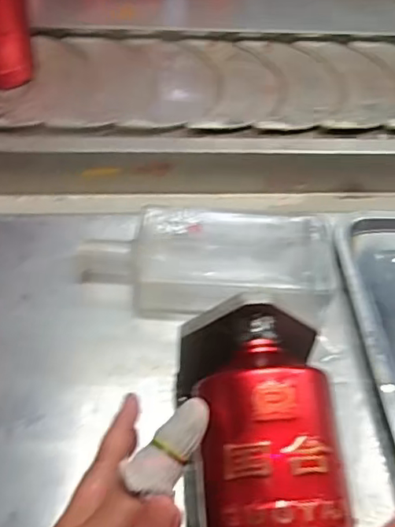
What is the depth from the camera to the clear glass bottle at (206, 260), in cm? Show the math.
Edge pixels: (77, 257), (335, 272)
Real size across the line of sight ~ 23.4 cm
Size in the image = sqrt((335 - 77)**2 + (272 - 257)**2) = 258 px
Focal length ~ 540 px
Distance from the camera = focal length * real size / size in the image = 540 * 23.4 / 258 = 49.0 cm
